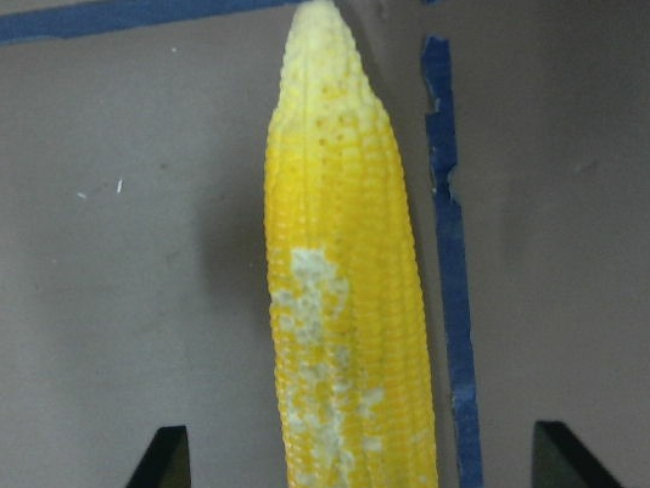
the spot at (161, 123) z-depth: 183 millimeters
the spot at (52, 242) z-depth: 193 millimeters
the spot at (453, 20) z-depth: 178 millimeters
the spot at (637, 11) z-depth: 180 millimeters
the spot at (223, 146) z-depth: 186 millimeters
the spot at (621, 268) z-depth: 206 millimeters
spatial distance the spot at (621, 268) to the spot at (52, 242): 202 millimeters
